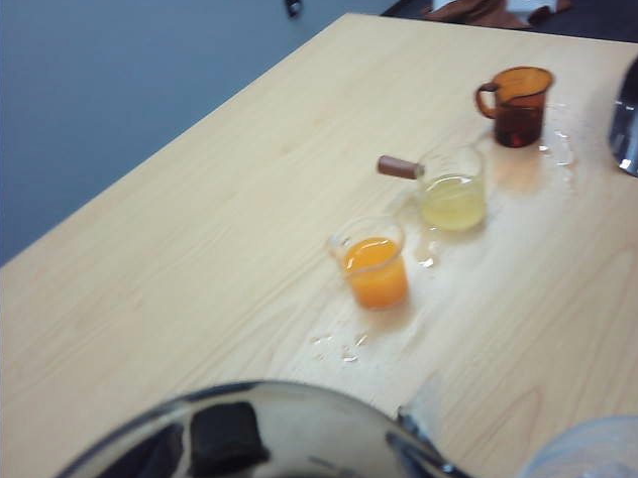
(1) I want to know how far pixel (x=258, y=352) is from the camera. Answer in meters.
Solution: 0.390 m
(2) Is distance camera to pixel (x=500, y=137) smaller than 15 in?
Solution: nope
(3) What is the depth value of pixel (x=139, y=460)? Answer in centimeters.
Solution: 7.9 cm
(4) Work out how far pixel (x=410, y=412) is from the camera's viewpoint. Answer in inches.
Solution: 12.7 in
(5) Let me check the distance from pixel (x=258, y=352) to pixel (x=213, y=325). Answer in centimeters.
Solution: 5.9 cm
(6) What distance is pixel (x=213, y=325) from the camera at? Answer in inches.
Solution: 16.6 in
